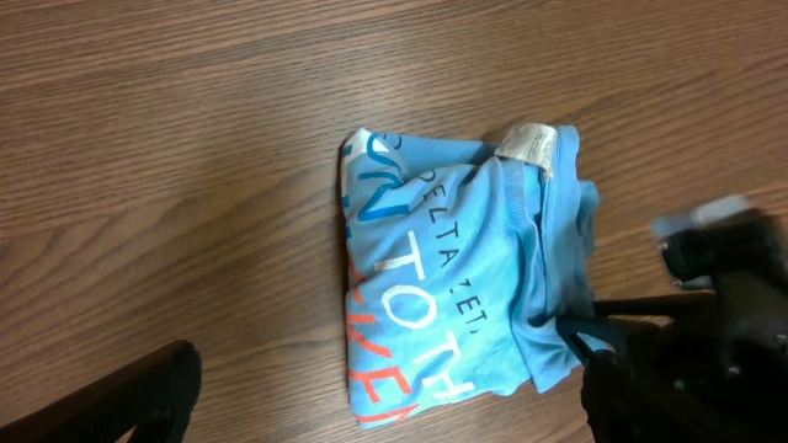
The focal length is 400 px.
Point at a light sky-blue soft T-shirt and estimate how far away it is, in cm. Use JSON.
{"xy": [469, 229], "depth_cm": 25.7}
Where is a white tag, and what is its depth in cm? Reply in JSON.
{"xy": [530, 142], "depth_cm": 26.5}
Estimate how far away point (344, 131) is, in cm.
29.3
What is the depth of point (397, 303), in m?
0.261
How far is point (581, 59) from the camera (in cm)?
32.6
